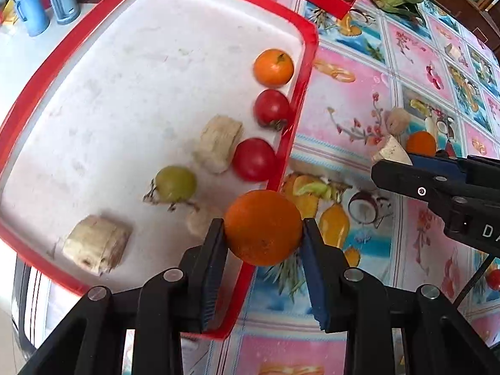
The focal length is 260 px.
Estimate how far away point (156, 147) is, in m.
0.179
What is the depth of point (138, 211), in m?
0.160
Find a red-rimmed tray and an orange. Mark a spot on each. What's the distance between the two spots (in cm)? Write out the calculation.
Red-rimmed tray: pixel (133, 30), depth ≈ 20.5 cm
Orange: pixel (262, 223), depth ≈ 10.5 cm
Difference in the image plane ≈ 19.3 cm
Depth difference = 20.5 − 10.5 = 10.0 cm
Distance = √(difference in the image plane² + depth difference²) = √(19.3² + 10.0²) = 21.7 cm
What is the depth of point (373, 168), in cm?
15.3
